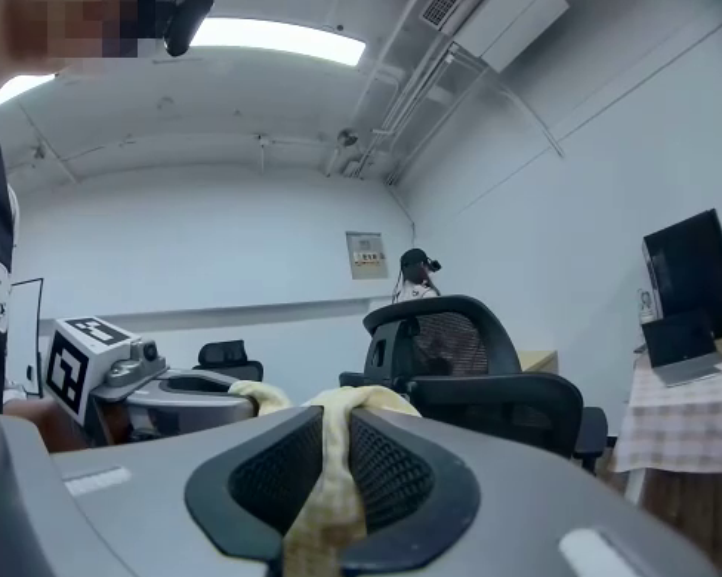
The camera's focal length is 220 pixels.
> Would the point at (178, 422) be farther from the viewpoint than the point at (156, 172)?
no
> Estimate the distance from the camera to the point at (530, 426). Give it in m. A rough figure will do.
As far as I can tell, the point at (530, 426) is 0.2 metres from the camera.
> Find the distance between the point at (380, 116) and the point at (178, 422). Give it in m. A rough figure will do.
distance from the point at (380, 116) to the point at (178, 422) is roughly 2.9 metres
